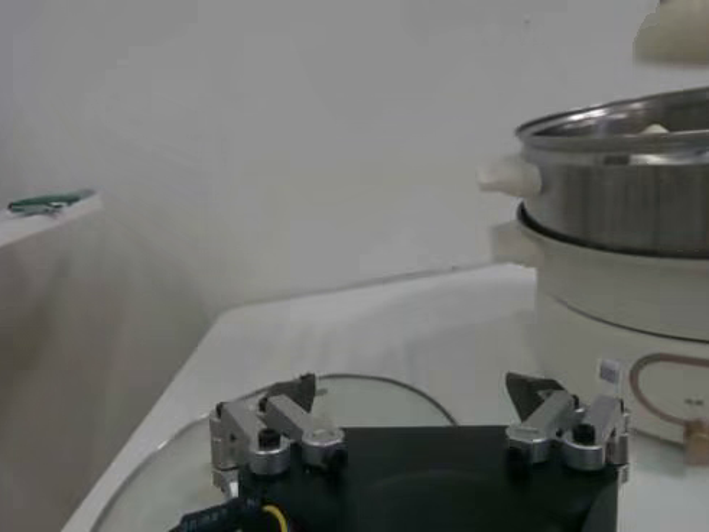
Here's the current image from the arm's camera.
[request] closer one? the spot at pixel column 498, row 336 / the spot at pixel column 454, row 138
Tell me briefly.
[reply] That's the spot at pixel column 498, row 336.
[request] How much farther from the camera is the spot at pixel column 319, row 185 than the spot at pixel column 660, row 386? Tell me briefly.
[reply] 0.391 m.
[request] From the spot at pixel column 598, row 284, how far is the spot at pixel column 454, row 138? Tell me briefly.
[reply] The distance is about 0.392 m.
[request] How far away from the viewer does the spot at pixel column 598, row 284 sit? Tell me briefly.
[reply] 0.310 m from the camera.
[request] Estimate the camera's range to the spot at pixel column 638, row 508. Tell me briefly.
[reply] It's 0.285 m away.
